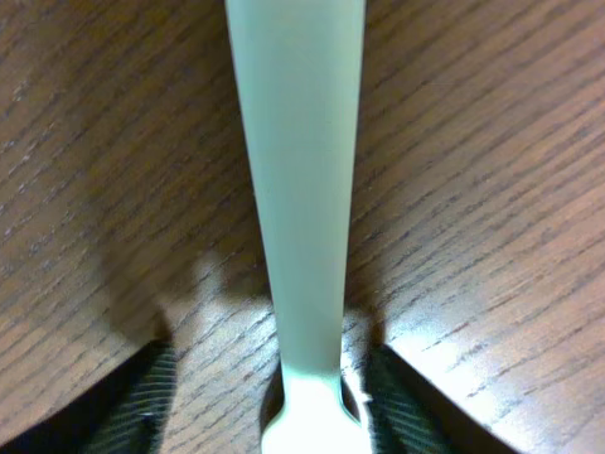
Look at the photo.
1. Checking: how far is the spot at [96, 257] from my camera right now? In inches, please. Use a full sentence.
The estimated depth of the spot at [96, 257] from the camera is 3.3 in.
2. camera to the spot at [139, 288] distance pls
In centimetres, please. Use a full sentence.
The spot at [139, 288] lies at roughly 8.7 cm from the camera.
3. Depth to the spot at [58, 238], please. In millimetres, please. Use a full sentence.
From where the picture was taken, the spot at [58, 238] is about 82 mm away.
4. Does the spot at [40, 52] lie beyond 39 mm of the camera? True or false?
True.
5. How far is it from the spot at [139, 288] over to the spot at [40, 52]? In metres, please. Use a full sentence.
Taking depth into account, the spot at [139, 288] and the spot at [40, 52] are 0.050 m apart.
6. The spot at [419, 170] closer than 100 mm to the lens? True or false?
True.
